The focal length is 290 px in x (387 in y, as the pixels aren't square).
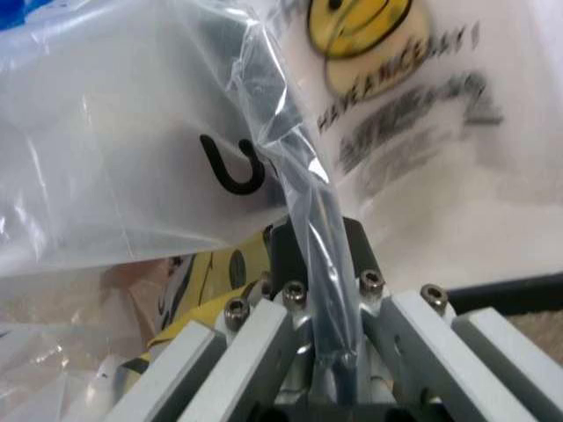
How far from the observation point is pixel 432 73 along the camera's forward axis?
0.944 feet

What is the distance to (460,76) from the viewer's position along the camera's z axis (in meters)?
0.264

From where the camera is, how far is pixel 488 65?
0.235 metres

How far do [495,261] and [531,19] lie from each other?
0.888 feet

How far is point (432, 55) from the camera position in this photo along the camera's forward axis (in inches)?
10.89

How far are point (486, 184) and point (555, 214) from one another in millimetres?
91

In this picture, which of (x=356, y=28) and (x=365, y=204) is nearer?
(x=356, y=28)

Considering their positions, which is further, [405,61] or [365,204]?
[365,204]

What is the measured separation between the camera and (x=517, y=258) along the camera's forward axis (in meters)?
0.369

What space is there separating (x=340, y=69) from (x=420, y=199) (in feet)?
0.556

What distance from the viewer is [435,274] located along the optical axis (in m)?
0.438

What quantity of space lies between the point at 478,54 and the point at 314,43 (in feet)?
0.524

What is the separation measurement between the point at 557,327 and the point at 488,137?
9.70 inches

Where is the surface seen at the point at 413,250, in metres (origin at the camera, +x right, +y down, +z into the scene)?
(0.205, 0.042, 0.433)

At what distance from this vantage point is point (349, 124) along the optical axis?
352 mm

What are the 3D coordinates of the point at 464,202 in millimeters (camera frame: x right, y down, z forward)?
(237, -10, 361)

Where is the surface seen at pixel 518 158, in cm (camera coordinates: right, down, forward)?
(22.3, -3.8, 26.2)

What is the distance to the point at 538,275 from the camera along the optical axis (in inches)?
14.46

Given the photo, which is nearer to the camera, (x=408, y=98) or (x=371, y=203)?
(x=408, y=98)

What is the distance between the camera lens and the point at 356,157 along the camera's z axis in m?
0.365

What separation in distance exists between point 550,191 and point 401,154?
14.2 cm
